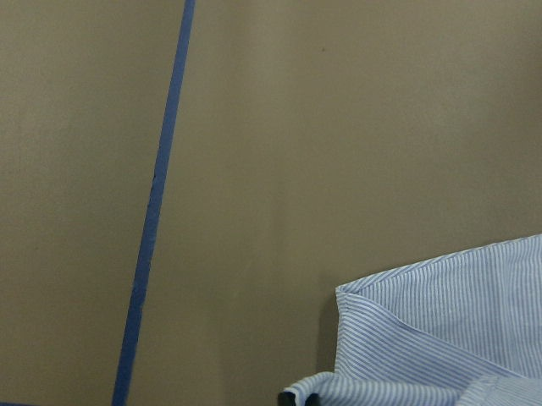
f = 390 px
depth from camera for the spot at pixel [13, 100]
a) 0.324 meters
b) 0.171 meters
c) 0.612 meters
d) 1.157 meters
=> a
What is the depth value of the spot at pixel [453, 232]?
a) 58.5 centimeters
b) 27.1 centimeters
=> b
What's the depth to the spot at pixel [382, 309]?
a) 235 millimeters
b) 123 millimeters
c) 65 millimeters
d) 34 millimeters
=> a
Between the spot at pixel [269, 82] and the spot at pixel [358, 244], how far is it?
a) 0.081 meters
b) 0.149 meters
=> b
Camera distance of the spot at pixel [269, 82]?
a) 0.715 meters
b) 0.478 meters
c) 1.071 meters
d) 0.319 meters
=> d
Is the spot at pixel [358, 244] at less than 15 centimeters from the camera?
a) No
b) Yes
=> a
